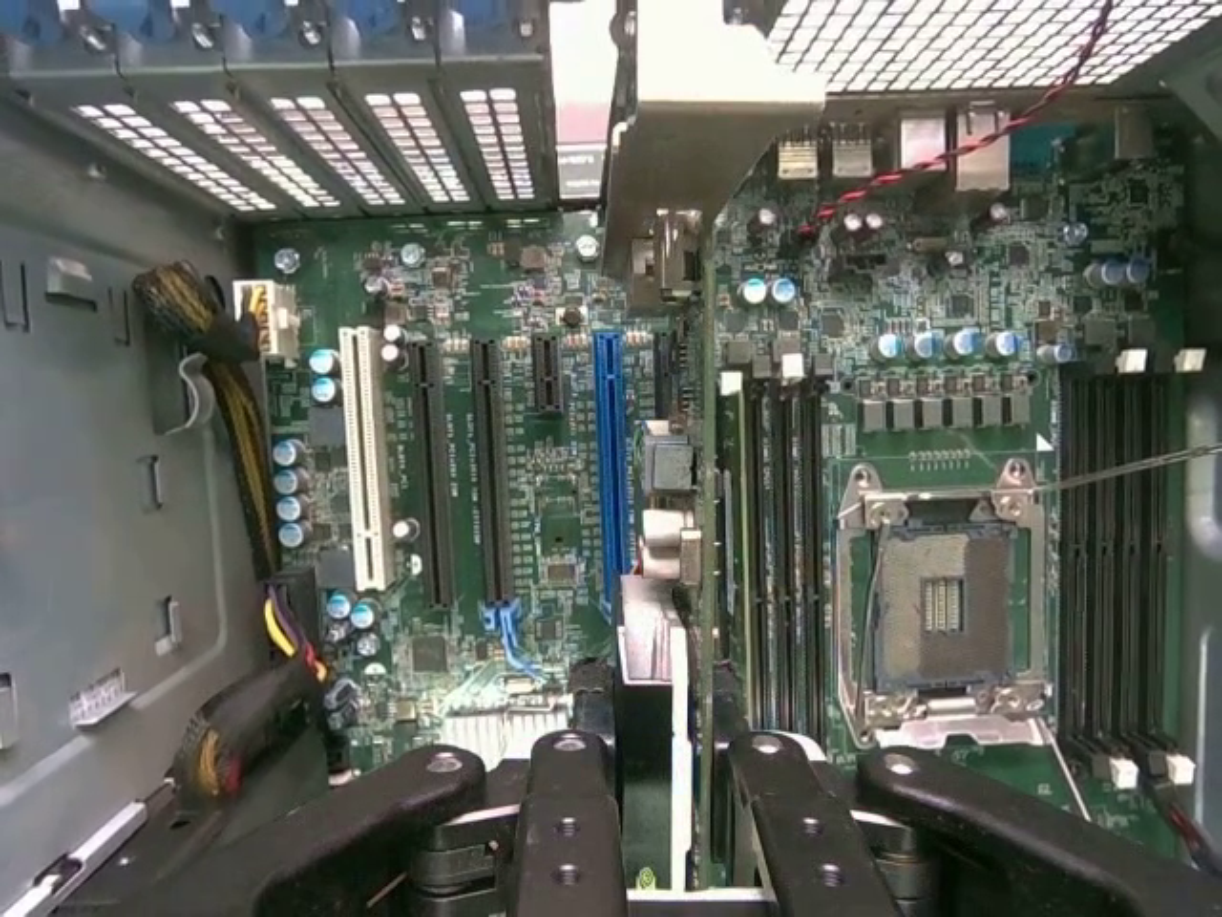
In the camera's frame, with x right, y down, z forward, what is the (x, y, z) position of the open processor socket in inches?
[4.8, 1.9, 10.5]

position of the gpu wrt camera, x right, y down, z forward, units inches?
[0.3, 1.5, 4.8]

